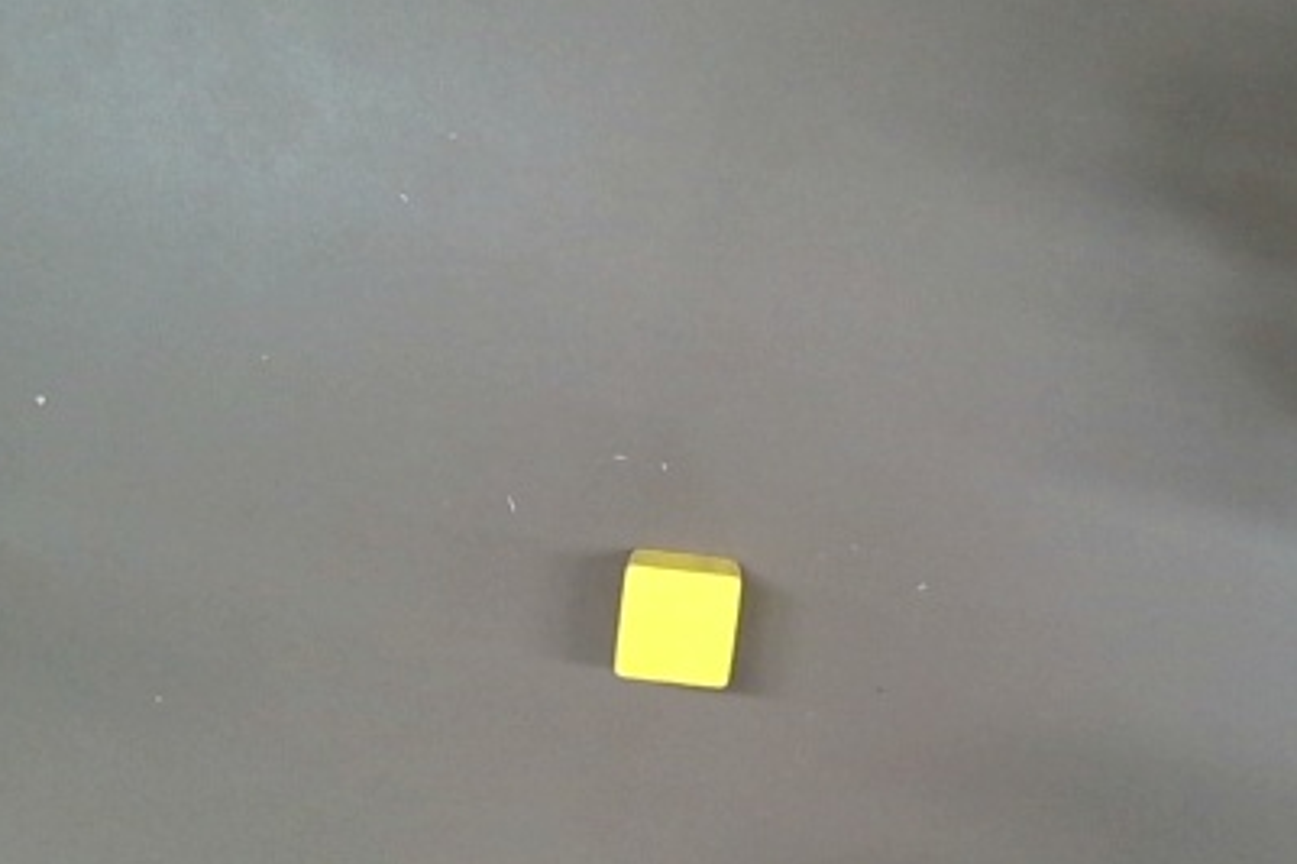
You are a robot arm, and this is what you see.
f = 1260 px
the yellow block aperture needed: 48 mm
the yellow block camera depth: 533 mm
